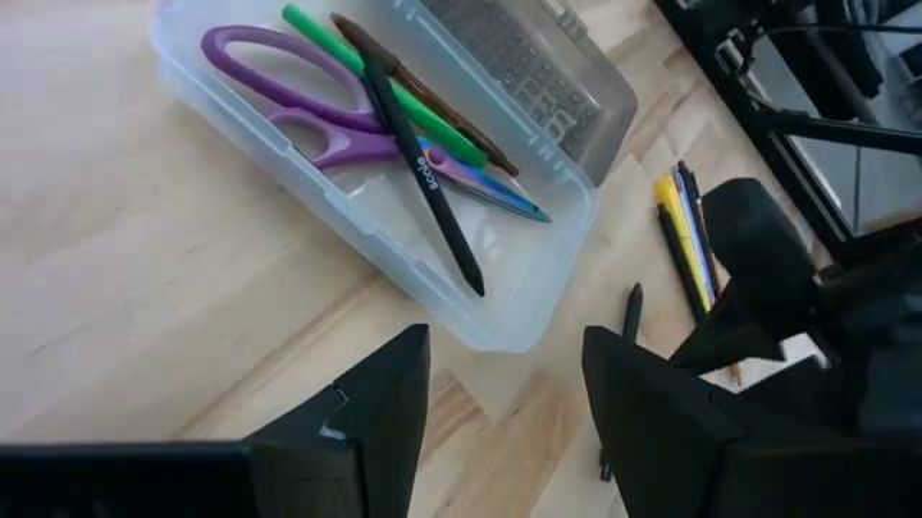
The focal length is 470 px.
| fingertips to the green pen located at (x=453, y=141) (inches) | 7.6 |
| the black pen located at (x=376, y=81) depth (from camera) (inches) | 10.1 |
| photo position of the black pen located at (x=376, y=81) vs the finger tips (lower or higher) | higher |
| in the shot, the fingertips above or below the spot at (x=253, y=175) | below |
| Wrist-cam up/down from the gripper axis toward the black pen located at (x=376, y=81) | up |
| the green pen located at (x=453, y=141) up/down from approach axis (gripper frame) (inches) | up 1.2 |
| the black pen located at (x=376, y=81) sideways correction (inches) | left 2.3 |
